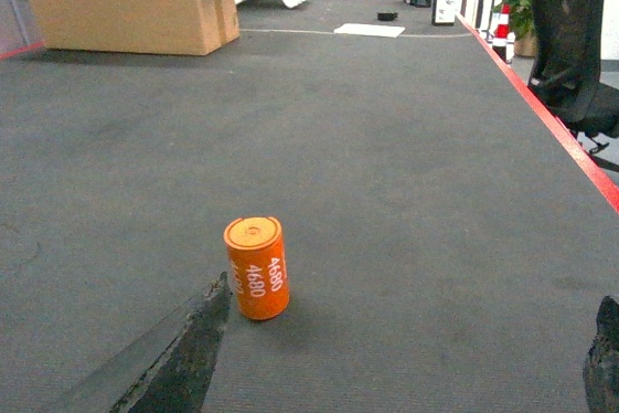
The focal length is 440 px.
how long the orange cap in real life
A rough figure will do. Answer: Physically, the orange cap is about 9 cm in length.
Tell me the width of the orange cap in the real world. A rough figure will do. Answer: For the orange cap, the width is 4 cm.
